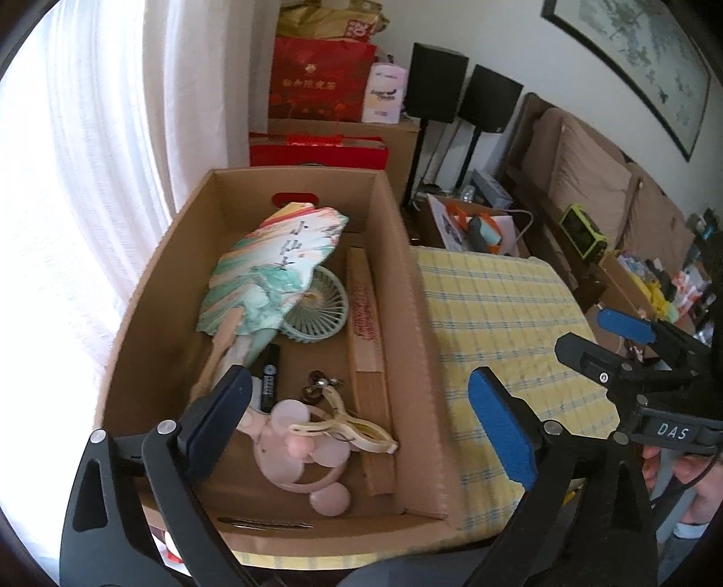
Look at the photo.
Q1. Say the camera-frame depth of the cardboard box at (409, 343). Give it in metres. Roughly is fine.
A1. It's 0.20 metres away.

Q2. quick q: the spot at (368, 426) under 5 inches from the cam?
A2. no

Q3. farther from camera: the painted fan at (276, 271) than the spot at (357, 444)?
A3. yes

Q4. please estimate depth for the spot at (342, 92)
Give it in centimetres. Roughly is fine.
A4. Close to 50 centimetres.

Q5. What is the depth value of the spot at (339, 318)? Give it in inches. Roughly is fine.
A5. Maybe 11 inches.

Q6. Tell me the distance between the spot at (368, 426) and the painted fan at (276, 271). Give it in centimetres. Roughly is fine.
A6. It's about 17 centimetres.

